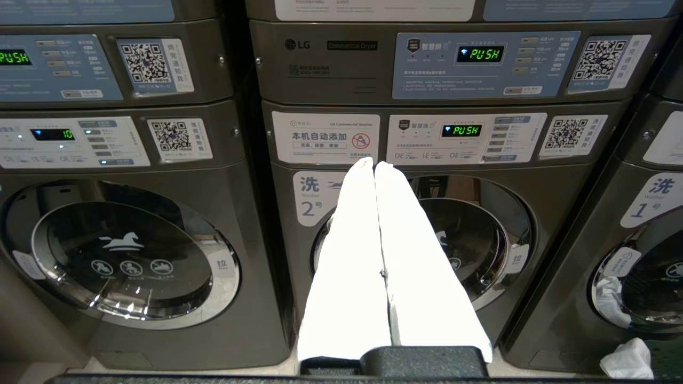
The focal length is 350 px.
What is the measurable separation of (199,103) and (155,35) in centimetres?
12.0

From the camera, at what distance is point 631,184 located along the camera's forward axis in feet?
2.380

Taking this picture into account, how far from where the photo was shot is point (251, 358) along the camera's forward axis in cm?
119.9

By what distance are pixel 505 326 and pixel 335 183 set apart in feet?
2.553

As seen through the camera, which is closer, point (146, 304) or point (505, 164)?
point (505, 164)

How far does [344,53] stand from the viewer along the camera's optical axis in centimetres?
54.6

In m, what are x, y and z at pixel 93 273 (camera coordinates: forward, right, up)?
(0.909, -0.653, -0.197)

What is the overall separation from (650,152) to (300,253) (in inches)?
29.82

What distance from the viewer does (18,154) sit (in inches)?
25.88

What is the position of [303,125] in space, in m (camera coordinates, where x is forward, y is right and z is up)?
(0.632, -0.072, 0.130)

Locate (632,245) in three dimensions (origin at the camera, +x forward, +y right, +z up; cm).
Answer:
(82.4, 67.9, -11.2)

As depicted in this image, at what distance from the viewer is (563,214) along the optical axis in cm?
80.7

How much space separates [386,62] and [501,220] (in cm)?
46.6

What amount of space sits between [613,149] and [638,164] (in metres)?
0.053

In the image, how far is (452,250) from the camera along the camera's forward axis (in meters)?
0.867

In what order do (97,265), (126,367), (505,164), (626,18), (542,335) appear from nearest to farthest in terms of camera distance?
(626,18) → (505,164) → (97,265) → (542,335) → (126,367)

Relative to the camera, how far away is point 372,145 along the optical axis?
0.654 m

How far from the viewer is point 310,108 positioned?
609 millimetres

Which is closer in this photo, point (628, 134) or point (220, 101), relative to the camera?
point (220, 101)

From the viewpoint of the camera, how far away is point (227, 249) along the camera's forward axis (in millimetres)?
851

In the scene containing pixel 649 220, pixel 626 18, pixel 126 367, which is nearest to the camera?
pixel 626 18

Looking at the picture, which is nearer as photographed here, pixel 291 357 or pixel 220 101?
pixel 220 101

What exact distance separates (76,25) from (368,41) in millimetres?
435
